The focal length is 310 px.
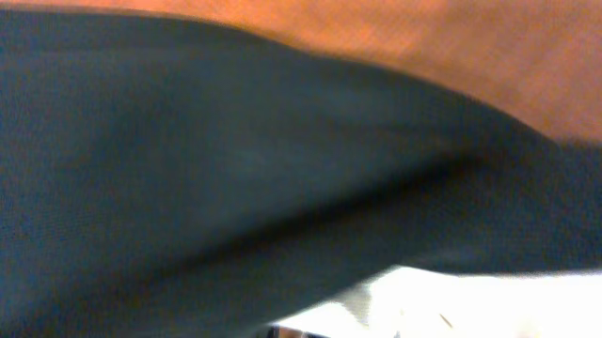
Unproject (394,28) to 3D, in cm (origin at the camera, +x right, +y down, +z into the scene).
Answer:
(4.5, -6.6, 14.3)

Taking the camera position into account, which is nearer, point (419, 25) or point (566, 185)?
point (566, 185)

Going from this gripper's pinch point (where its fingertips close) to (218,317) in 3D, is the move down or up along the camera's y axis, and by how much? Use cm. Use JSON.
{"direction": "down", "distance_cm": 1.8}

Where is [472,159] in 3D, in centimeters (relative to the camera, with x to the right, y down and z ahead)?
(7.4, -0.4, 12.8)

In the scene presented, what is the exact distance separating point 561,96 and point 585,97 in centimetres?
1.1

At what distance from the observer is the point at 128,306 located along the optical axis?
113 mm

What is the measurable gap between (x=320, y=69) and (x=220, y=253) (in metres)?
0.090

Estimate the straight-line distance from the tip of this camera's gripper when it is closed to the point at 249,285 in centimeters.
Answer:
2.4

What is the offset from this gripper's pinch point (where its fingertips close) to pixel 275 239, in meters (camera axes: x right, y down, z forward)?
(-0.009, -0.006, 0.026)

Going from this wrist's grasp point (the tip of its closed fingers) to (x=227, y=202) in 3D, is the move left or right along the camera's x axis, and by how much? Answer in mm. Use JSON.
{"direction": "left", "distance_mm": 30}

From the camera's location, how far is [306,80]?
13.7cm

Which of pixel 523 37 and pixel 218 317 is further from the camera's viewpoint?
pixel 523 37

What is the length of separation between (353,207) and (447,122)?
0.185 feet

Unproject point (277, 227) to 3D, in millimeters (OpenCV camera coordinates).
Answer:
(-9, 24, 124)

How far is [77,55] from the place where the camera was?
0.449 ft

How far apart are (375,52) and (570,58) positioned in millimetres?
92

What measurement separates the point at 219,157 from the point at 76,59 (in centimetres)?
7.9

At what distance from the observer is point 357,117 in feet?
0.449

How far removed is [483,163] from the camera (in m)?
0.126

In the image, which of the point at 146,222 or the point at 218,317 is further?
the point at 146,222

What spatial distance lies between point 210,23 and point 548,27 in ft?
0.531

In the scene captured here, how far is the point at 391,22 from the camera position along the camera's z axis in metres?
0.144

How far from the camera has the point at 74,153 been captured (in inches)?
5.11

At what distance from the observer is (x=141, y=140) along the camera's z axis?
134mm

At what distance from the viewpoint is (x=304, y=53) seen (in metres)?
0.139
